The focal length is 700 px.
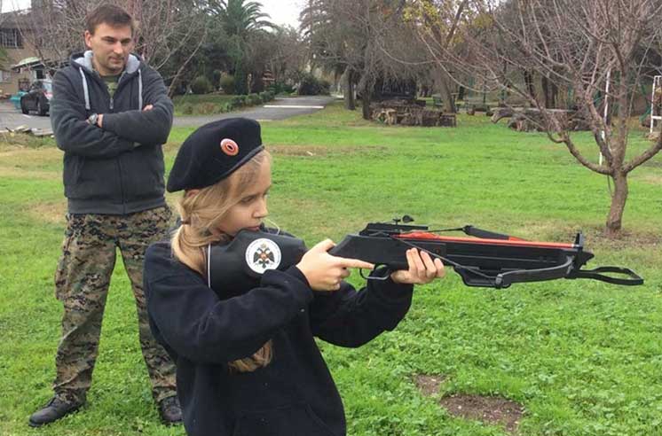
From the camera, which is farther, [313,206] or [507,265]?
[313,206]

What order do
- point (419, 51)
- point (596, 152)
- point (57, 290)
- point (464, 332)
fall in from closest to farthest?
point (57, 290) → point (464, 332) → point (596, 152) → point (419, 51)

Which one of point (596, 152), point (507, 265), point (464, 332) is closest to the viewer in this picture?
point (507, 265)

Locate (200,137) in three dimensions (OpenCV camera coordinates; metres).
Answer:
(-0.36, -0.22, 1.91)

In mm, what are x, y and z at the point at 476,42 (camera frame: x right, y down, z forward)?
(2050, -2474, 9805)

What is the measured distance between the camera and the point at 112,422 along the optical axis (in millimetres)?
4047

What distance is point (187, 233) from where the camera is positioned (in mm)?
1988

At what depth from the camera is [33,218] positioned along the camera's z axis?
390 inches

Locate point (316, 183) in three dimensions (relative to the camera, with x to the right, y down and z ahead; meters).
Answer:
(-0.28, -0.65, 13.34)

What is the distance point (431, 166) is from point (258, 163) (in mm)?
14622

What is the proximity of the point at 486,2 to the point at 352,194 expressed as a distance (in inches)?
159

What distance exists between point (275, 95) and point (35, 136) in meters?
45.7

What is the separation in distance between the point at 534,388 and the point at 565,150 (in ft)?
57.0

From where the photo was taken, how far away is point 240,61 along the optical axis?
52.5 m

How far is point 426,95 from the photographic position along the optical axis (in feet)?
214

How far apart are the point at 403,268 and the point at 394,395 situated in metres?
2.51

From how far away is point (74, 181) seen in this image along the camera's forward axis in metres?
3.90

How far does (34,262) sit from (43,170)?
28.1ft

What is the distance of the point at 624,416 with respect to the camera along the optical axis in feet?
13.2

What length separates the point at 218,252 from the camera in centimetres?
193

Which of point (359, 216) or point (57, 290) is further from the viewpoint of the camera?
point (359, 216)

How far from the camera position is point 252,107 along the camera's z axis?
47.9 m

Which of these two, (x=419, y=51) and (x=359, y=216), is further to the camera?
(x=419, y=51)
